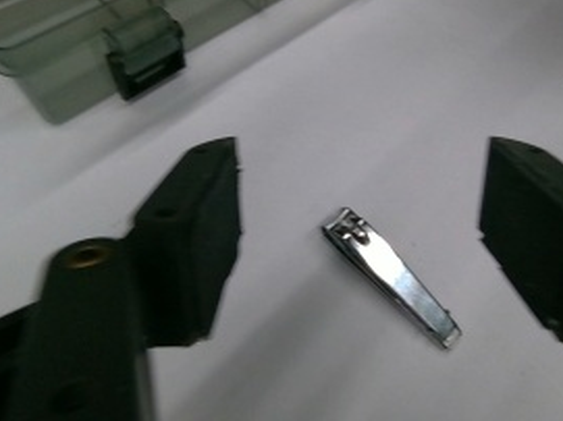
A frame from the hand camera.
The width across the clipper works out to 1.1 centimetres.
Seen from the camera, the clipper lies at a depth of 15.0 centimetres.
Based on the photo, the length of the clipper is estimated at 5.5 centimetres.
